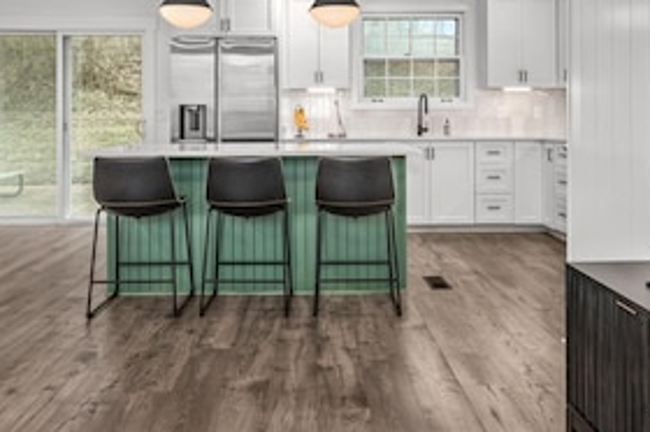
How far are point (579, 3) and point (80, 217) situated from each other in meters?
5.84

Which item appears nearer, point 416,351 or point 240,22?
point 416,351

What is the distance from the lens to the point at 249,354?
3.52 m

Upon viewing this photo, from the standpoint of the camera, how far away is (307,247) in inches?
182

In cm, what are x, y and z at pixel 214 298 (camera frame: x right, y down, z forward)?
(-71, 50, 456)

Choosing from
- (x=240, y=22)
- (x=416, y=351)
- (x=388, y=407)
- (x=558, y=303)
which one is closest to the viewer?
(x=388, y=407)

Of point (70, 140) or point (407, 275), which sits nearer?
point (407, 275)

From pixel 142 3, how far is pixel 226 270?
387 centimetres

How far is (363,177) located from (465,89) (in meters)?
3.80

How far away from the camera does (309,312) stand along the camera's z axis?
4247mm

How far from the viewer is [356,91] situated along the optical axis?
24.2 feet

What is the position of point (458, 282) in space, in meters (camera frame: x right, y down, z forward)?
(0.96, 0.45, 5.02)

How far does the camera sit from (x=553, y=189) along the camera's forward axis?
6846 mm

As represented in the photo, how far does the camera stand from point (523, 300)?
4505 millimetres

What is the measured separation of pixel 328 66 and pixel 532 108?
2333 mm

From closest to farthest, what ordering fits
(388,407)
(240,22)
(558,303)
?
(388,407) → (558,303) → (240,22)

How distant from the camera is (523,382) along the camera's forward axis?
10.3 feet

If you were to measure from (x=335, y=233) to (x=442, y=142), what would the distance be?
9.03 feet

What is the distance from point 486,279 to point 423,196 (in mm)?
2075

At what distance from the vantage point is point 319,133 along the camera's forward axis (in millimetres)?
7418

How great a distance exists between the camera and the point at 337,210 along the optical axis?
13.4ft

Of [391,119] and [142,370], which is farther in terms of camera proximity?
[391,119]

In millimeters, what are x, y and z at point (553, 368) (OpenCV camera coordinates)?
(1058, 681, 3303)
